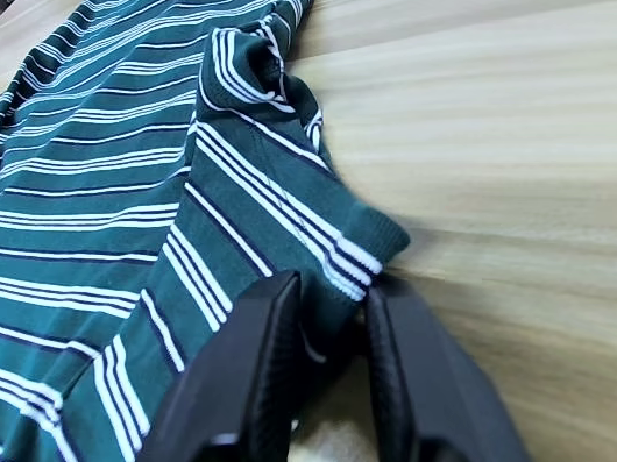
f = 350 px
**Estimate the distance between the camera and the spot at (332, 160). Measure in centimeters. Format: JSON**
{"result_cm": 13.4}

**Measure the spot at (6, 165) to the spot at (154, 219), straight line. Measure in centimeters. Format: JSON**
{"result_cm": 18.9}

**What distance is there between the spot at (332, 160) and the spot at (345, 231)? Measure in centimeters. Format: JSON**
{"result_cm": 4.6}

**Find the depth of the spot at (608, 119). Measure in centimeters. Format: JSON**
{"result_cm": 9.2}

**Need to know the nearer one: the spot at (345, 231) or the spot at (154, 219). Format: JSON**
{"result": "spot at (345, 231)"}

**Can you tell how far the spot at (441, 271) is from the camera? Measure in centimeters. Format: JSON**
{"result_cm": 9.5}

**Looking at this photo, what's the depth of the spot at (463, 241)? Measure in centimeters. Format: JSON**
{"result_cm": 9.6}

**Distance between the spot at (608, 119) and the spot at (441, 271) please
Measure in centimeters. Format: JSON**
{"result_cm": 6.1}

